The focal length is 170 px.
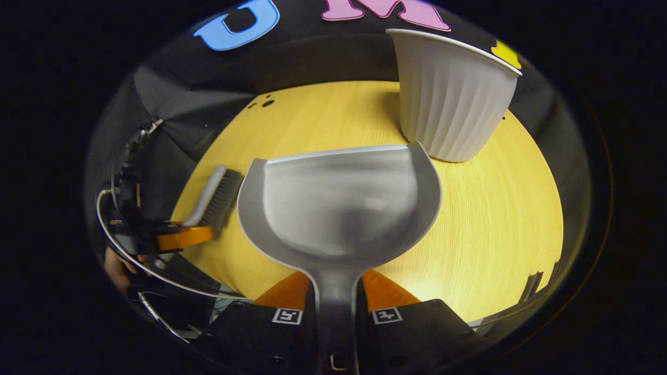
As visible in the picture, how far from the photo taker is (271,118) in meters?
0.485

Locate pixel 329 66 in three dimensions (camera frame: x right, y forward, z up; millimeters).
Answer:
(-16, 472, 510)

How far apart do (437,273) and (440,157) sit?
0.218m

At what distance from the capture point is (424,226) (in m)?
0.121

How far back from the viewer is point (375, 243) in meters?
0.144

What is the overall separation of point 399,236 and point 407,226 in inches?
0.52

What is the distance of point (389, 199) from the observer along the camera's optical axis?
16.1 centimetres

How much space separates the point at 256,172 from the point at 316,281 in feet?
0.483

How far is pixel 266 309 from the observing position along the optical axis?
0.196ft

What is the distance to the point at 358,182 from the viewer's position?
0.570 ft

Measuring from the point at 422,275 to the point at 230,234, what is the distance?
330mm

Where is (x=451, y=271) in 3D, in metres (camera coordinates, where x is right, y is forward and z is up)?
(0.166, 0.164, -0.131)

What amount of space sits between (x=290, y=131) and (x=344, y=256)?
37.9cm

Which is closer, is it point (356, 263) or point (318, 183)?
point (356, 263)

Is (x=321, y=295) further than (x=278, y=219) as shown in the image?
No

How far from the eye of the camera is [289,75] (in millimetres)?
533

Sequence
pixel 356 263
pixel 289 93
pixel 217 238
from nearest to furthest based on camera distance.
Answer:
pixel 356 263 < pixel 217 238 < pixel 289 93

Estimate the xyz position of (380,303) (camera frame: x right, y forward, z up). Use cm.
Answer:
(2.7, 7.2, -7.5)

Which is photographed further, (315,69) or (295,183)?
(315,69)

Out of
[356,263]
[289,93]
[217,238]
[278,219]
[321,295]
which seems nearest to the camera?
[321,295]

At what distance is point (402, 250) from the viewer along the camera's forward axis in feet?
0.375

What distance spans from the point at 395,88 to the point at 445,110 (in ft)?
1.338

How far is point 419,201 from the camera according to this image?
5.81 inches
